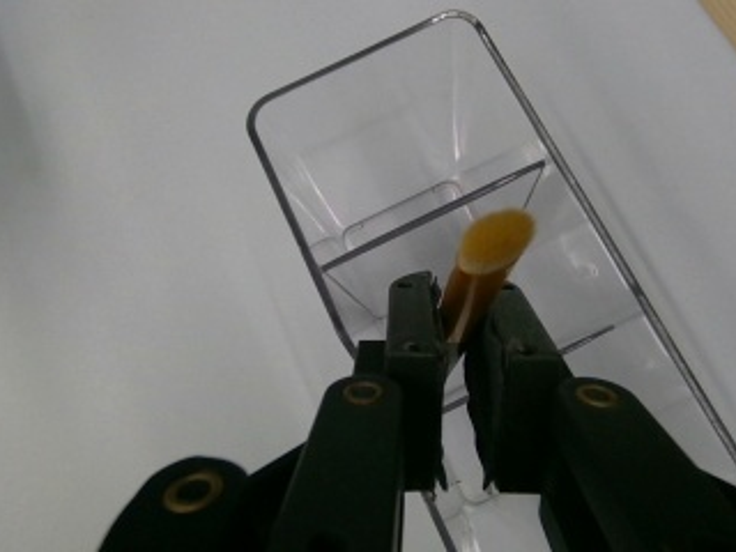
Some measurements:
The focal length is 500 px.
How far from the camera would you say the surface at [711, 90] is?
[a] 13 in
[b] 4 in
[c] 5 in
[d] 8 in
d
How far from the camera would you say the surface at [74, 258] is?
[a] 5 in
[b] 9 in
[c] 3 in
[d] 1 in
b
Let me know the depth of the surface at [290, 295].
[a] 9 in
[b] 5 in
a
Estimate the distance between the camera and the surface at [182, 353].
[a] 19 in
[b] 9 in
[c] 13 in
b
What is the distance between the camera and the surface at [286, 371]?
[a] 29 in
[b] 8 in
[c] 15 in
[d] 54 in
b
